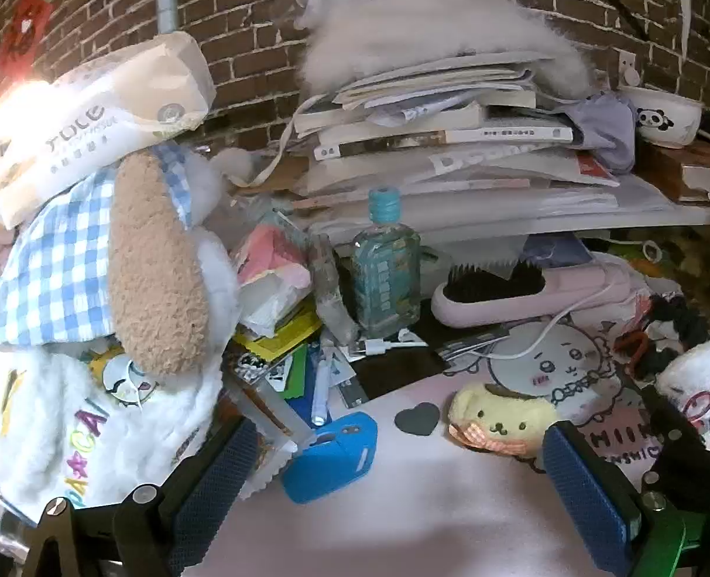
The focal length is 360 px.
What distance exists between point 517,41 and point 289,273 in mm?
377

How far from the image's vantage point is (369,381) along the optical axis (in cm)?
24.5

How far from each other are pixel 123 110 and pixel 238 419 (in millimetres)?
147

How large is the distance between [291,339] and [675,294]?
363mm

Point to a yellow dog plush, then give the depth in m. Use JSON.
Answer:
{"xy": [498, 419], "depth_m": 0.179}

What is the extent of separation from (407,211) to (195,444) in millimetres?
240

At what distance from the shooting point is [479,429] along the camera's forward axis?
182mm

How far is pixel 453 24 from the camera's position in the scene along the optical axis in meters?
0.327

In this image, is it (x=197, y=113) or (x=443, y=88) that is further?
(x=443, y=88)

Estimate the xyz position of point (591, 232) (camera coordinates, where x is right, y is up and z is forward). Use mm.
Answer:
(265, 70, 343)

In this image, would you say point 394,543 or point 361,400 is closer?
point 394,543

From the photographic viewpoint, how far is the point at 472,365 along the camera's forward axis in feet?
0.806

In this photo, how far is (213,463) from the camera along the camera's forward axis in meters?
0.083

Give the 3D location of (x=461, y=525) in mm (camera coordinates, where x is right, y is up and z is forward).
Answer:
(53, -123, 152)

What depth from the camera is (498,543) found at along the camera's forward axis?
0.456ft

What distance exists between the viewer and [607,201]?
0.845 feet

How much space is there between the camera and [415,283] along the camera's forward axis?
28.1 cm

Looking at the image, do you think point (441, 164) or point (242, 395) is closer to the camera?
point (242, 395)
